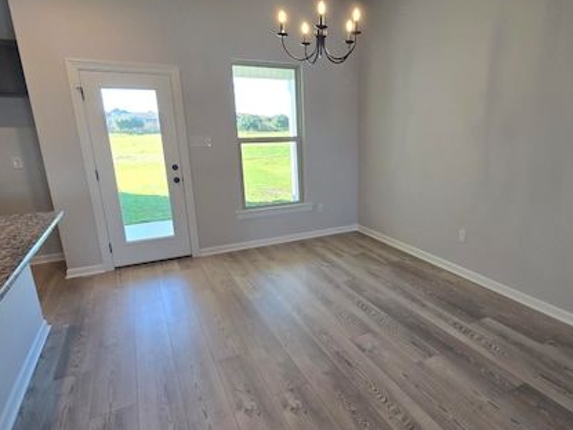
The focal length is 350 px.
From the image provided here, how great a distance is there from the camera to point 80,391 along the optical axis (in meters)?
2.11

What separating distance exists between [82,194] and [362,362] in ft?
10.4

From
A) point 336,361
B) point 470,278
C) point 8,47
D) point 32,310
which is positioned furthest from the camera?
point 8,47

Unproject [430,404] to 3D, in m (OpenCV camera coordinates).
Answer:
(0.77, 1.00, 1.72)

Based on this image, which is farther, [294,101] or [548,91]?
[294,101]

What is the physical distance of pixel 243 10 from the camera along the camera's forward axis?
12.9ft

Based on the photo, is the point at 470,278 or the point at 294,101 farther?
the point at 294,101

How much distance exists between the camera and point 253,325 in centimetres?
264

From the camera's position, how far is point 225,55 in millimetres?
3978

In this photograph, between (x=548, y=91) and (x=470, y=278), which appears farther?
(x=470, y=278)

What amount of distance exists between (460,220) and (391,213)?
109 cm

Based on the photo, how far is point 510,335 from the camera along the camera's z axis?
222 centimetres

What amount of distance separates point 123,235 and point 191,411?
256cm

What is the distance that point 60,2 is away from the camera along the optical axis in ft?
11.4

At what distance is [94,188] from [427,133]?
3419mm

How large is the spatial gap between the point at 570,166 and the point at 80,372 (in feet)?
11.4

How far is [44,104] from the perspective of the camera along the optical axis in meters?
3.58

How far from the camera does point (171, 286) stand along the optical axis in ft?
11.3

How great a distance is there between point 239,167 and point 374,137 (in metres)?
1.72

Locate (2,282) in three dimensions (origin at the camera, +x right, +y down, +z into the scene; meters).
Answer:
(-0.97, 0.24, 1.37)

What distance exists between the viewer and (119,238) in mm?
3975

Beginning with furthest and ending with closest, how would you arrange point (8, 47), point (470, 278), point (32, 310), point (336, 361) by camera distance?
point (8, 47)
point (470, 278)
point (32, 310)
point (336, 361)

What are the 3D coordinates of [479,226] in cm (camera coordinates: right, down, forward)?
(180, 10, 299)
